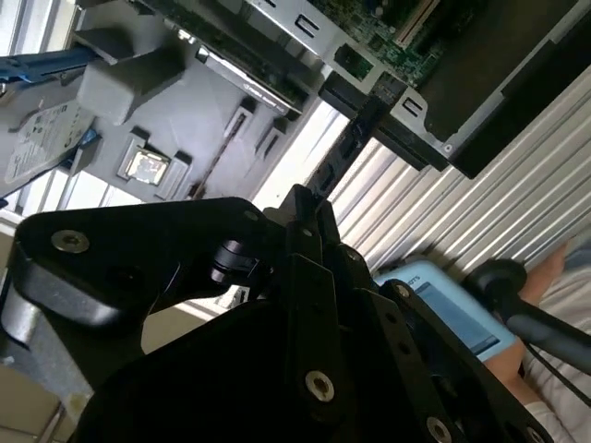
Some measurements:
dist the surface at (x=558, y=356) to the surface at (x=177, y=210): 0.477 m.
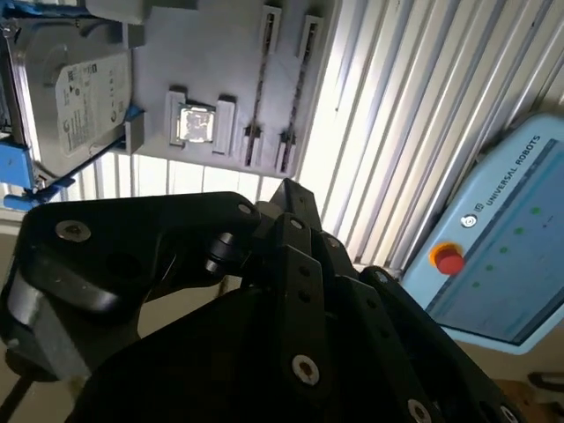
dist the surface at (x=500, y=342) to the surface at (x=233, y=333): 0.546 m.
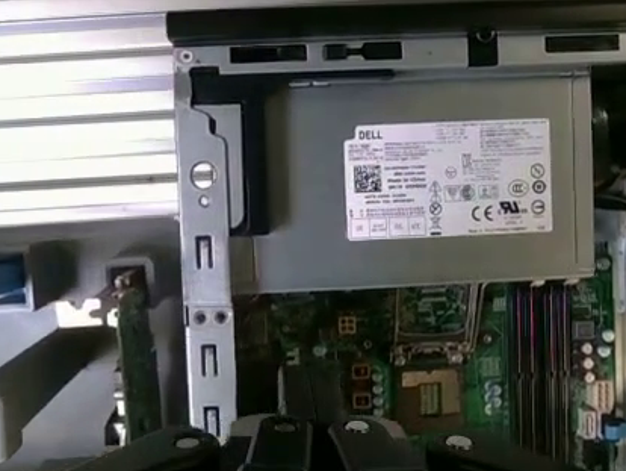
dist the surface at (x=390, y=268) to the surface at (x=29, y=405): 0.174 m.
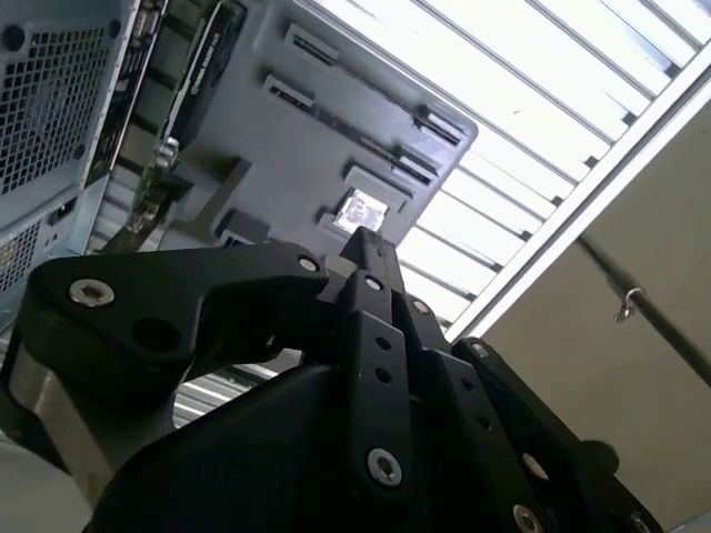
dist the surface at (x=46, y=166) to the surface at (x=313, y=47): 0.181 m.
